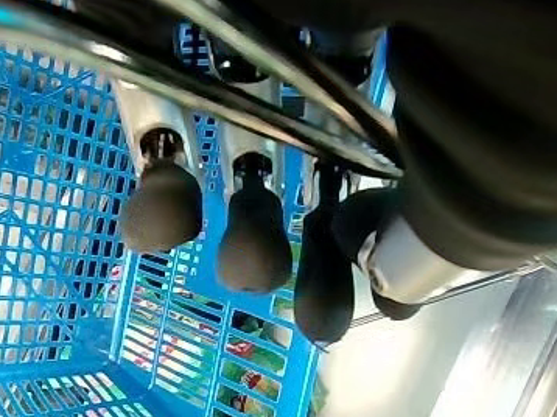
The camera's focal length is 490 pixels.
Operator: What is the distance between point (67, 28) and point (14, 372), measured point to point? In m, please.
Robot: 0.339 m
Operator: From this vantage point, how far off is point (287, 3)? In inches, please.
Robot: 2.8 in
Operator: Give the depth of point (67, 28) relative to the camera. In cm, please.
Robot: 7.8 cm
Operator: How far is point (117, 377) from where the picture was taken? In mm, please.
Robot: 369 mm
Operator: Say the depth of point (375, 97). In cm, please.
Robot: 24.3 cm
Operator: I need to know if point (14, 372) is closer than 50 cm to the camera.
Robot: yes
